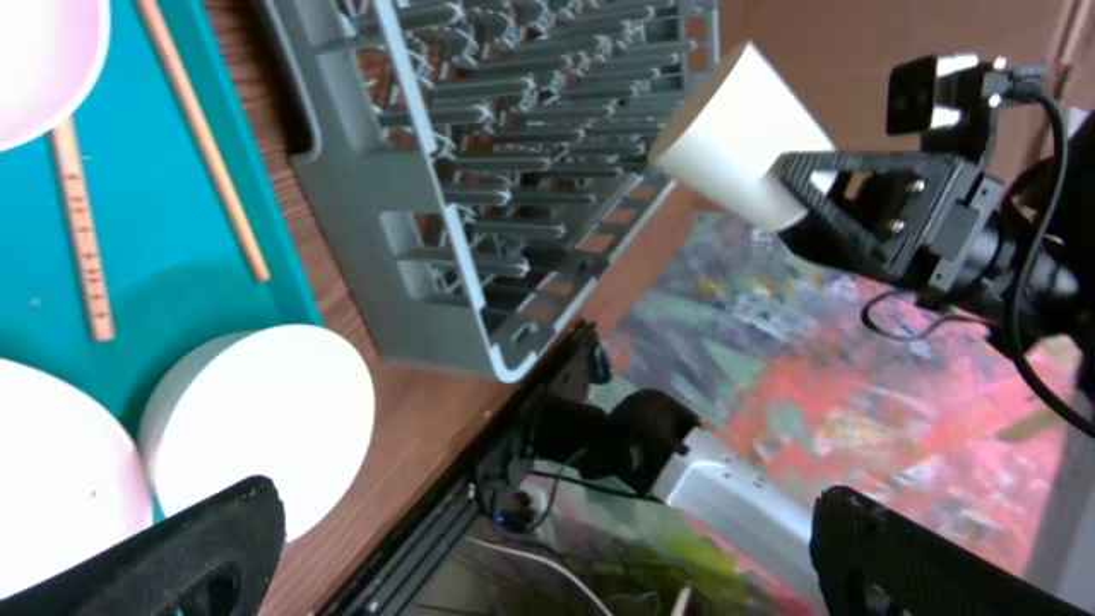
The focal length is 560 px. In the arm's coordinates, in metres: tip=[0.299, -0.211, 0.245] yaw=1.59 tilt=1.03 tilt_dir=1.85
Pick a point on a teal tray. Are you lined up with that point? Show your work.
Teal tray: at (189, 298)
Spot straight below the gripper: (20, 309)
Gap right in the picture ≈ 0.064 m
Gap up in the picture ≈ -0.007 m
Picture right, in the arm's axes = (cos(yaw), sin(yaw)) = (cos(1.59), sin(1.59)) = (-0.019, 1.000)
Picture up, in the arm's axes = (-sin(yaw), cos(yaw)) = (-1.000, -0.019)
Move = gap right * picture right + gap up * picture up = 0.064 * (-0.019, 1.000) + (-0.007) * (-1.000, -0.019) = (0.006, 0.064) m
New position = tip + move = (0.299, -0.211) + (0.006, 0.064) = (0.305, -0.147) m
Distance to move = sqrt(0.006^2 + 0.064^2) = 0.064 m
Lined up (within 0.02 m)? 0.064 >= 0.02, so no
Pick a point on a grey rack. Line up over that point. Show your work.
Grey rack: at (457, 264)
Spot straight below the gripper: (20, 309)
Gap right in the picture ≈ 0.160 m
Gap up in the picture ≈ 0.007 m
Picture right, in the arm's axes = (cos(yaw), sin(yaw)) = (cos(1.59), sin(1.59)) = (-0.019, 1.000)
Picture up, in the arm's axes = (-sin(yaw), cos(yaw)) = (-1.000, -0.019)
Move = gap right * picture right + gap up * picture up = 0.160 * (-0.019, 1.000) + 0.007 * (-1.000, -0.019) = (-0.010, 0.160) m
New position = tip + move = (0.299, -0.211) + (-0.010, 0.160) = (0.289, -0.051) m
Distance to move = sqrt((-0.010)^2 + 0.160^2) = 0.160 m
Lined up before the move (within 0.02 m)? 0.160 >= 0.02, so no
